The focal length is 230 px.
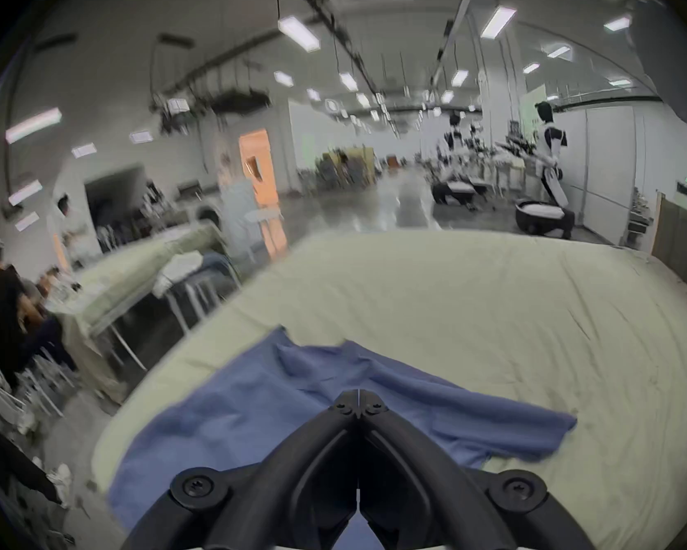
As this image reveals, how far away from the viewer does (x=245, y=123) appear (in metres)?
6.266

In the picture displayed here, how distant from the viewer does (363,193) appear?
18.542ft

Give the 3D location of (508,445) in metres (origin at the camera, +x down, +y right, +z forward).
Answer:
(0.191, 0.184, 0.169)

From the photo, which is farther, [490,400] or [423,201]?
[423,201]

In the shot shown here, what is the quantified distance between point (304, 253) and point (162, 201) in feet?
18.230

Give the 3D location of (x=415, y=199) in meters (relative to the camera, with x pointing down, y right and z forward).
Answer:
(-1.539, 1.412, 4.391)

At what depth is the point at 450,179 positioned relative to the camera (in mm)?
3494

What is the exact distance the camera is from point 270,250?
8.213 feet

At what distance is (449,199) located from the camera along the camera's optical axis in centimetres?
346.0

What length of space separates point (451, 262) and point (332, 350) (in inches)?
18.24

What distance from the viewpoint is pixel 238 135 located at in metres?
6.497

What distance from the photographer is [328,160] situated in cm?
642.5

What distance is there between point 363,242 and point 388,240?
97mm

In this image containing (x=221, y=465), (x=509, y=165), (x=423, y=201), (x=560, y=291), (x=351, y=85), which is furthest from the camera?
(x=351, y=85)

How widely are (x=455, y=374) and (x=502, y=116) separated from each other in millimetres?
6568

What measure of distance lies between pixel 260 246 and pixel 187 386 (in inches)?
99.49

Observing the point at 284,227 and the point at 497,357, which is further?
the point at 284,227

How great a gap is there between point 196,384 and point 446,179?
4108 mm

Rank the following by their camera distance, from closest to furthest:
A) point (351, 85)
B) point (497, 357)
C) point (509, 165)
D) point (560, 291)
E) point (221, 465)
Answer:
point (221, 465) → point (497, 357) → point (560, 291) → point (509, 165) → point (351, 85)

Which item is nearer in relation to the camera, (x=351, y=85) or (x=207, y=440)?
(x=207, y=440)

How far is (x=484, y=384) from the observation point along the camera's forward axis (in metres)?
0.274

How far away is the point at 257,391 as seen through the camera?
301 millimetres

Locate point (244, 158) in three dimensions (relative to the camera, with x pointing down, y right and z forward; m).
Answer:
(-4.015, -3.430, 7.027)
